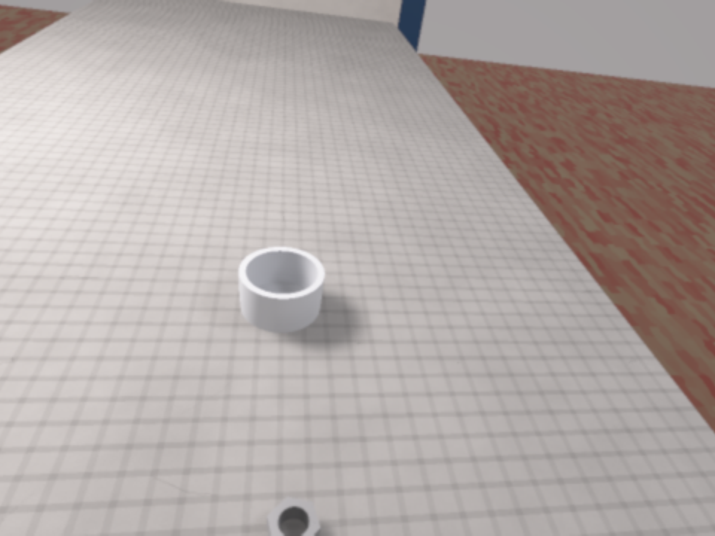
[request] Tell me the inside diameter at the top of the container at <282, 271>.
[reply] Approx. 1.7 in
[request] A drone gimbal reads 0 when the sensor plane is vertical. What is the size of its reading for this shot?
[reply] Approx. 36 degrees
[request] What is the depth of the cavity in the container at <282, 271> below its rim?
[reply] Approx. 1.0 in
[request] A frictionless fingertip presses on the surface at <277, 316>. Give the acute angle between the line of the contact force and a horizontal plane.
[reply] Approx. 2 degrees
